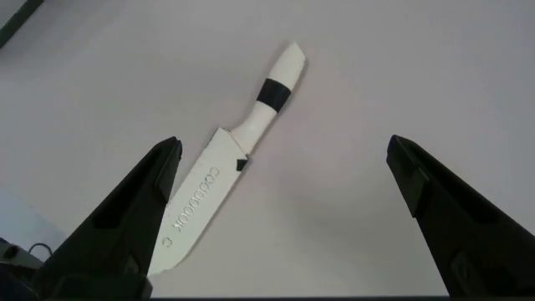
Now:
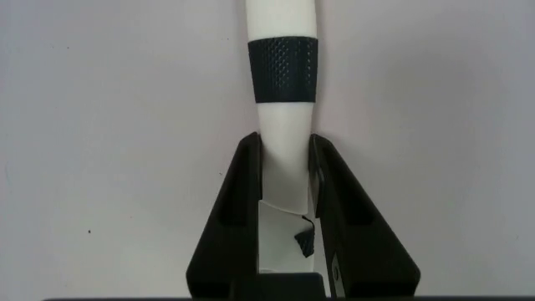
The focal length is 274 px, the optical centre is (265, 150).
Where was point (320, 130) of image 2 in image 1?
[266, 135]
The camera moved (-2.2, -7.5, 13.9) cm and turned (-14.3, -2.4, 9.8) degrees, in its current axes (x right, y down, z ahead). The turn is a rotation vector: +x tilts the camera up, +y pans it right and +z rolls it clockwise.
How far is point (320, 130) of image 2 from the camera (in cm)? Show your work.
In image 1: (266, 135)
Lens distortion: small
Corrected for the turn = (266, 135) rotated by (14.3, 2.4, -9.8) degrees = (269, 63)
Disparity in y = 63 - 130 = -67 px
Pixels from centre = 63 - 150 = -87 px
Depth = (focal length * move down - pixels from centre * move ahead) / disparity = (274 * (-7.5) - (-87) * 13.9) / (-67) = (-2055 - (-1209.3)) / (-67) = -845.7 / (-67) = 12.6 cm
